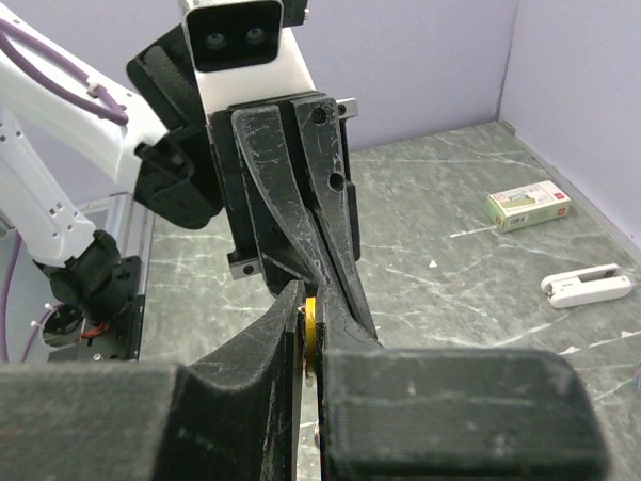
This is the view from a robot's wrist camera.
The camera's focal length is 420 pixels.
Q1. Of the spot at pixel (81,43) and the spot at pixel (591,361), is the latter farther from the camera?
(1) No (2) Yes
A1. (1) No

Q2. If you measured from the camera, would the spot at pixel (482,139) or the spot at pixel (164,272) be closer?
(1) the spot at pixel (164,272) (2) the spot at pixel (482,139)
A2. (1) the spot at pixel (164,272)

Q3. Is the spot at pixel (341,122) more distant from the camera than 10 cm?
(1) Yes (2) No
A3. (1) Yes

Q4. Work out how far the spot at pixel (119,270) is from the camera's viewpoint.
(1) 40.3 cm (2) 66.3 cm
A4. (2) 66.3 cm

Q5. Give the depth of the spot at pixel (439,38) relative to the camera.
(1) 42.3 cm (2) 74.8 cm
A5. (2) 74.8 cm

